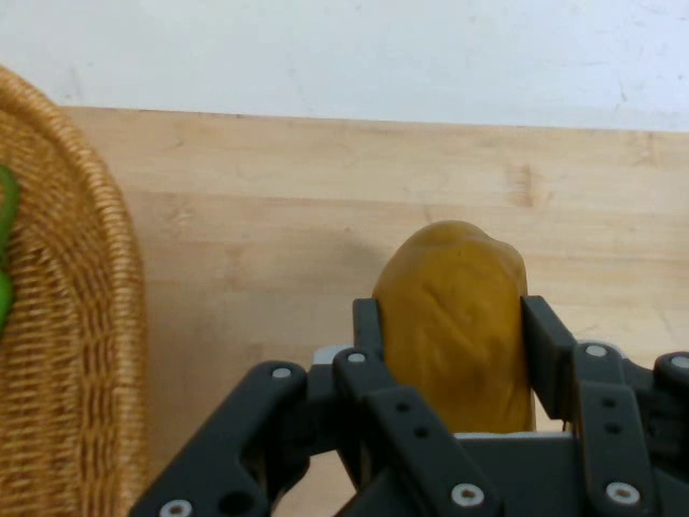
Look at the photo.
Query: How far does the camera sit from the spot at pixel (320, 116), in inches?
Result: About 12.7 in
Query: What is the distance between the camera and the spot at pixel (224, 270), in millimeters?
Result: About 299 mm
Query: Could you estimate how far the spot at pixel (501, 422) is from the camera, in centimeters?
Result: About 16.7 cm
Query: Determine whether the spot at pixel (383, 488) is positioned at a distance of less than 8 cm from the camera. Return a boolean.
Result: False
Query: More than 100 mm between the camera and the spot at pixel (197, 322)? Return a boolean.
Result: True
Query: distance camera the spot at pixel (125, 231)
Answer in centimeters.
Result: About 22.6 cm
